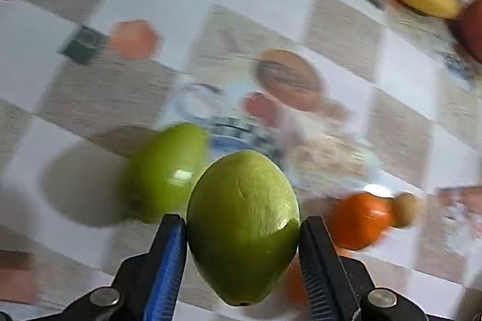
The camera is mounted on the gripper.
If I flick the orange seen at (364, 215) sideways toward whichever left-or-right border of the image is closest, does it go right or left?
Answer: right
If air were blown at the orange seen at (364, 215) from the outside inward toward the photo's middle, which way would the orange seen at (364, 215) be pushed, left or right?
Answer: left
Subtracting the camera distance of the green fruit seen at (243, 218) from that of the orange seen at (364, 215), is the result negative or positive?
Answer: positive
